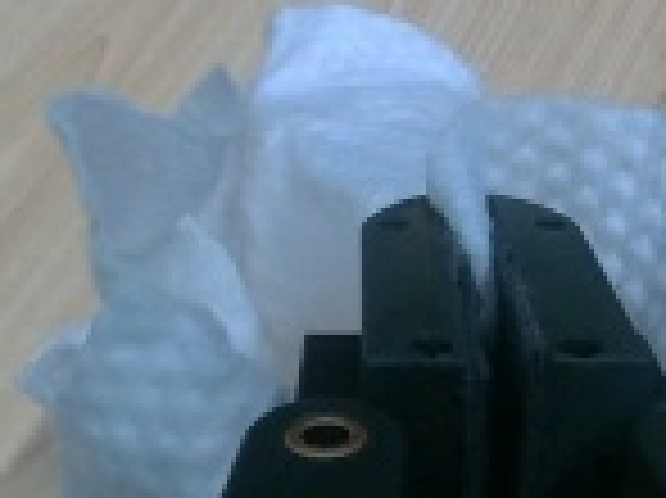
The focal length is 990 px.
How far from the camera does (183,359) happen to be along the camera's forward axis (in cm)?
12.4

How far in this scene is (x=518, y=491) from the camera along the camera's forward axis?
77 millimetres

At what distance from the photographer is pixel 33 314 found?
0.256 metres

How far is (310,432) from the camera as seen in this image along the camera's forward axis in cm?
7.1

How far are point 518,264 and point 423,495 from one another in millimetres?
24

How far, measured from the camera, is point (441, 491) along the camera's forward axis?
0.256 ft

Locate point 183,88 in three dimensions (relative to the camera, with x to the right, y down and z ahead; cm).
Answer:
(-4.3, -4.7, 28.7)

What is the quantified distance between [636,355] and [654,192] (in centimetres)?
3.3

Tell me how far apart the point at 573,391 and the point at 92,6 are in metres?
0.266

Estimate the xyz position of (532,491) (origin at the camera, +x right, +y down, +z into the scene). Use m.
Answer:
(0.016, 0.019, 0.076)

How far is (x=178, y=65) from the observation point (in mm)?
292

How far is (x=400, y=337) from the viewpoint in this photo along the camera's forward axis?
80 mm

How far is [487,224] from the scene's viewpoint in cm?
10.2

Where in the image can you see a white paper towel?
[319,192]
